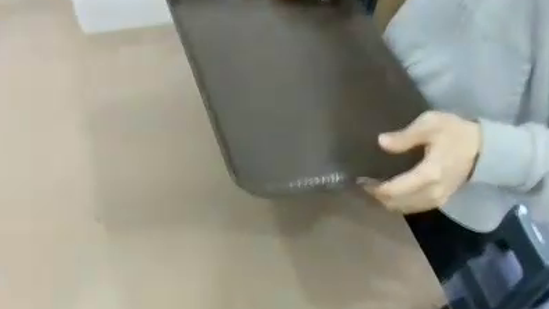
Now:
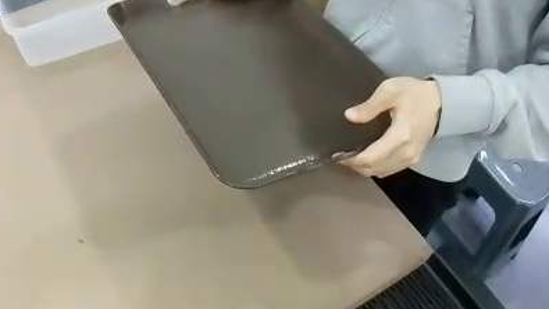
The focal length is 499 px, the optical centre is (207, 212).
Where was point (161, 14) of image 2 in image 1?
[218, 3]
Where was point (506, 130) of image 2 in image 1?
[542, 190]
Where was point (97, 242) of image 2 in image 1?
[112, 223]
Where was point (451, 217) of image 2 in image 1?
[477, 266]
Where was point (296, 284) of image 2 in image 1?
[301, 307]
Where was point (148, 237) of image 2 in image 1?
[163, 228]
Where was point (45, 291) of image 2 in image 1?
[50, 261]
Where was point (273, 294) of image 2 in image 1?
out of view
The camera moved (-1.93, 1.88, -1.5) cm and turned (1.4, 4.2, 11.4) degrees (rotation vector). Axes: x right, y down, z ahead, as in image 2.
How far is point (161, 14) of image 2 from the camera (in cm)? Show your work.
Match in image 1: (218, 3)
Lens distortion: too large to triangulate
Estimated depth ~ 69.1 cm
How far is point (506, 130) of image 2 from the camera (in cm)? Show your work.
Match in image 1: (542, 190)
Lens distortion: too large to triangulate
Estimated depth ~ 49.5 cm
